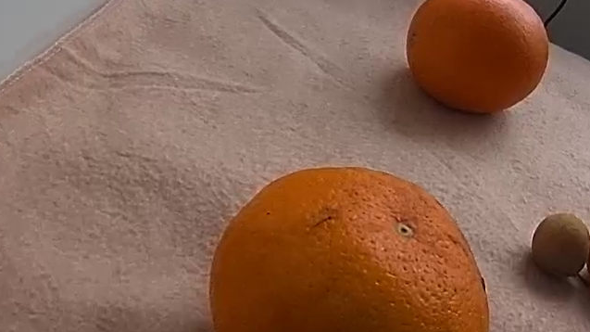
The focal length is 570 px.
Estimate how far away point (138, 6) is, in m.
0.26
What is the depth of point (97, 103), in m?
0.21
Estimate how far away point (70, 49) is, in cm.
22.0
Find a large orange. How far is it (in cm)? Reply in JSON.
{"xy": [346, 287], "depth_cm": 11.3}
